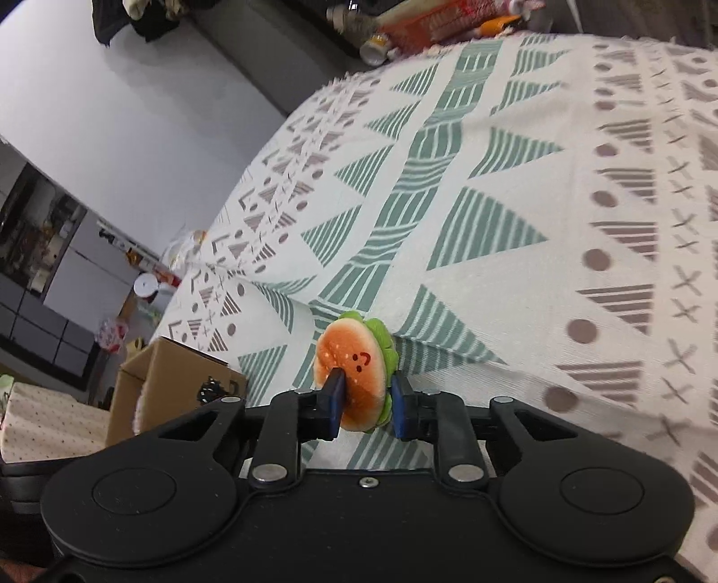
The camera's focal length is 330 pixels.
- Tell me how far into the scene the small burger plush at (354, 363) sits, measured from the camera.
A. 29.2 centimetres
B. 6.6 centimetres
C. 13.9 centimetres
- C
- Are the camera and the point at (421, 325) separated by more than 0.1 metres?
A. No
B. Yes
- B
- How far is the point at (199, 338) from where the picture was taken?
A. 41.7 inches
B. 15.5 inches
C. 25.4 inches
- B
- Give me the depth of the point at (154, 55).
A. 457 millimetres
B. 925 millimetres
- B
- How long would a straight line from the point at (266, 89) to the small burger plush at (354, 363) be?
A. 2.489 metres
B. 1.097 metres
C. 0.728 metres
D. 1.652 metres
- D
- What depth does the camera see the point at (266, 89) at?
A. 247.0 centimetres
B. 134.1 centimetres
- B
